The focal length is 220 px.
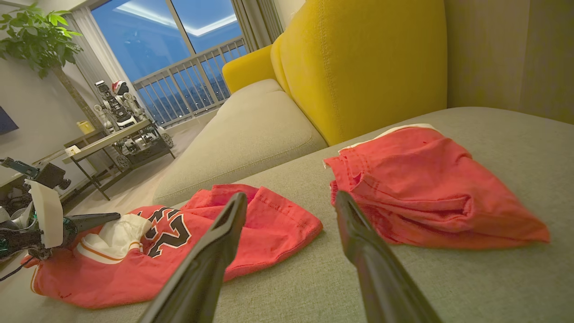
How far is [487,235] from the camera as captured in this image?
16.3cm

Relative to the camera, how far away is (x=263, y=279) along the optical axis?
0.686ft

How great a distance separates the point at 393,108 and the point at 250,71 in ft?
6.976

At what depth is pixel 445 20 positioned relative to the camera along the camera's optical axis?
41.2 cm

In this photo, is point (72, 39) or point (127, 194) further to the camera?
point (72, 39)

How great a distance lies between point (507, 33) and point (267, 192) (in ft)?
1.434

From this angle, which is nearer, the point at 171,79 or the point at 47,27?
the point at 47,27

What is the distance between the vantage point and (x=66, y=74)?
249.0cm

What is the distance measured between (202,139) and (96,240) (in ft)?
2.132

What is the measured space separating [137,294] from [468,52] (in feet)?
2.070

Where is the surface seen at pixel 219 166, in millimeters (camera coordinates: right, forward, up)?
(-196, 644, -14)

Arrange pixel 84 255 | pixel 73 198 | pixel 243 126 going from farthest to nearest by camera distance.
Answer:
pixel 73 198 → pixel 243 126 → pixel 84 255

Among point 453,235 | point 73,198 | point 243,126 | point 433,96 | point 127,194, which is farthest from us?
point 73,198

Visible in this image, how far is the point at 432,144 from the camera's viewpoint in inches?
8.68

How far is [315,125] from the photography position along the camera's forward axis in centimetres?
66.6

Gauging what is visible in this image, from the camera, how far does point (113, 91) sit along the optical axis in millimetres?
2374

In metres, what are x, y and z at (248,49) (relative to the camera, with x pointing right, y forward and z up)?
(-0.514, 2.930, 1.486)

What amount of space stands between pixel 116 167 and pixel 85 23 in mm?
1910

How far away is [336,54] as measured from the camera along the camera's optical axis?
1.451 feet

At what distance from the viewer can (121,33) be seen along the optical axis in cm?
286.0

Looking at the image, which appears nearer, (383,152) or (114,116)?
(383,152)

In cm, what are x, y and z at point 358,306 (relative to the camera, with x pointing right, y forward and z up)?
(5.3, 16.4, -10.8)

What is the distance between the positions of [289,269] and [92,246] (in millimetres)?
303
